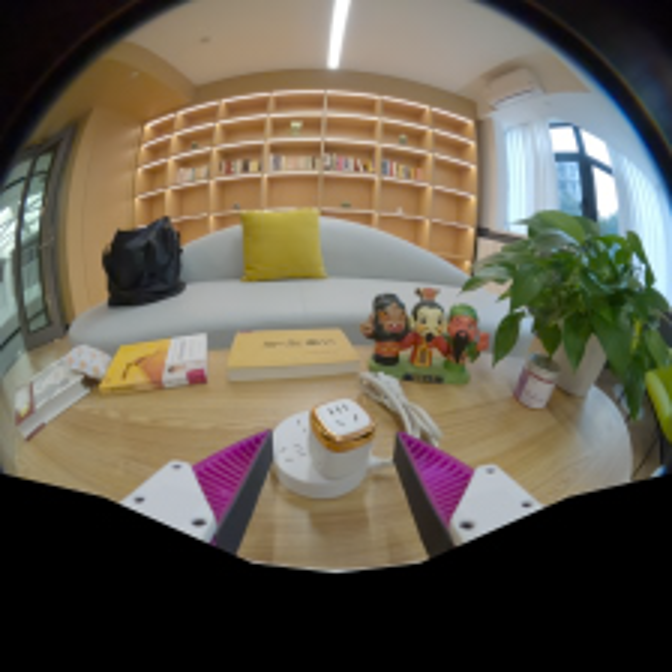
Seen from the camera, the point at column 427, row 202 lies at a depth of 239.8 centimeters.
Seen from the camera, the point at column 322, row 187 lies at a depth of 237.4 centimeters.
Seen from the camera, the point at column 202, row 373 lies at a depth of 35.2 centimeters.
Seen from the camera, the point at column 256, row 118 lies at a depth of 183.4 centimeters.
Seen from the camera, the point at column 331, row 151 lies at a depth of 223.7 centimeters.
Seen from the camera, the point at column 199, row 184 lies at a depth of 214.3 centimeters.
